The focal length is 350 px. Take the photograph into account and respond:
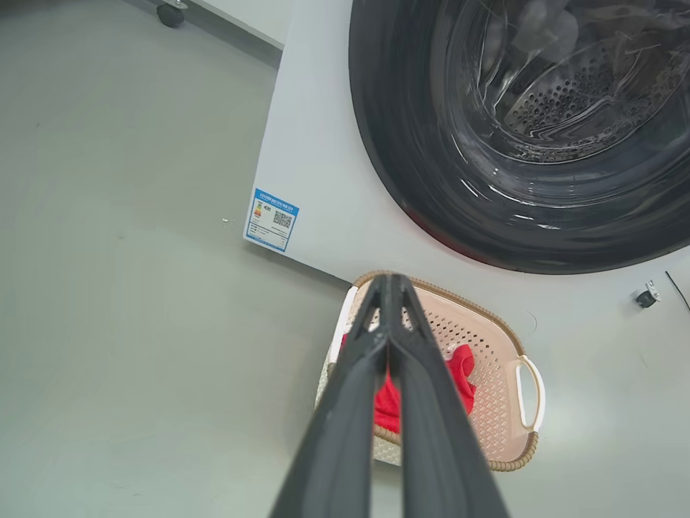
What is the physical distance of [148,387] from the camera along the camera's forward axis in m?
0.461

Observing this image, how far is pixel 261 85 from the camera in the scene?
107.3 cm

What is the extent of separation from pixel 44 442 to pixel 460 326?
0.546 meters

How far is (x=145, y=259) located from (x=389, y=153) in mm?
417

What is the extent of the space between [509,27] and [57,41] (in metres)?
0.999

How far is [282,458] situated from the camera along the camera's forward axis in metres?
0.452

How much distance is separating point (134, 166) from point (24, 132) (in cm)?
18.3

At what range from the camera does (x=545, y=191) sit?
43.9 cm

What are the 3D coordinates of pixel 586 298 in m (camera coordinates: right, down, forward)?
(0.397, 0.064, 0.525)

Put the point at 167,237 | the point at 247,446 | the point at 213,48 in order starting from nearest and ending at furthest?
the point at 247,446 < the point at 167,237 < the point at 213,48

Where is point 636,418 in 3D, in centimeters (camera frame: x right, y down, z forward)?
(72.8, 39.9, 75.6)

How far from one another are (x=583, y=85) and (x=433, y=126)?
186 mm

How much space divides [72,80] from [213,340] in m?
0.675

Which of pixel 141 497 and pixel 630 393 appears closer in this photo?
pixel 141 497

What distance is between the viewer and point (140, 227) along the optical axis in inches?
24.24

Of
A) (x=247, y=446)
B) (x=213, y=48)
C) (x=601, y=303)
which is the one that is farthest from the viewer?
(x=213, y=48)

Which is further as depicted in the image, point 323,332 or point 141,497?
point 323,332

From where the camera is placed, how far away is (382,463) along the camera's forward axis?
1.536ft

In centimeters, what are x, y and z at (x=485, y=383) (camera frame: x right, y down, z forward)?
(23.2, 20.6, 54.2)

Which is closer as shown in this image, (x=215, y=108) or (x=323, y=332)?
(x=323, y=332)

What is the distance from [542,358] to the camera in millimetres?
760

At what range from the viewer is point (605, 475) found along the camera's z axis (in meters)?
0.612

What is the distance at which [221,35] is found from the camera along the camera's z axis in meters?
1.182
